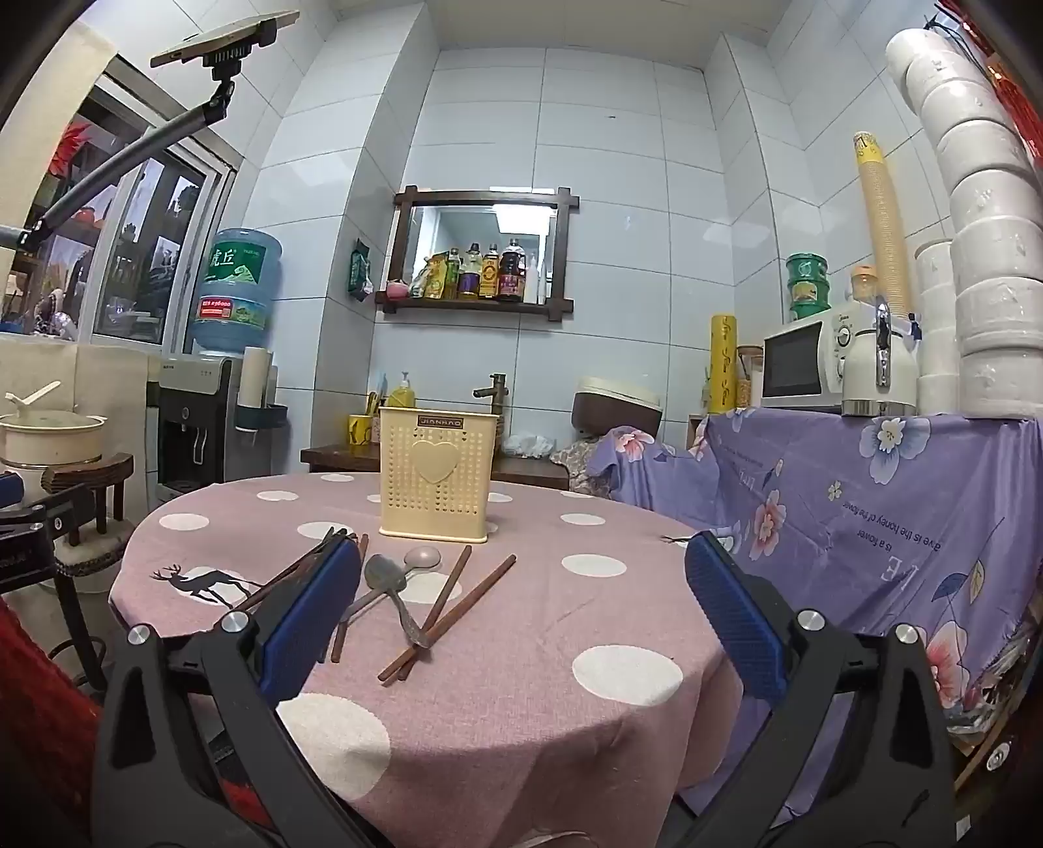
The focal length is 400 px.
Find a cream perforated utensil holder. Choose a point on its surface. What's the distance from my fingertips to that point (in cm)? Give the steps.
Where the fingertips would meet: at (526, 531), depth ≈ 12.9 cm
Cream perforated utensil holder: at (436, 457), depth ≈ 46.1 cm
Forward = object depth − fingertip depth = 46.1 − 12.9 = 33.2 cm
Right of the fingertips ≈ -10.2 cm
Down from the fingertips ≈ 0.6 cm
Total distance = √(forward² + right² + down²) = √(33.2² + (-10.2)² + 0.6²) = 34.7 cm
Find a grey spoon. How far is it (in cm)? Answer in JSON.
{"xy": [385, 575], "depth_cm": 32.7}
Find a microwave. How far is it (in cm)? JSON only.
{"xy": [806, 354], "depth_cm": 86.1}
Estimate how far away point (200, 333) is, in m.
0.916
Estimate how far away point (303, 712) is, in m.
0.141
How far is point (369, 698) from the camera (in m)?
0.169
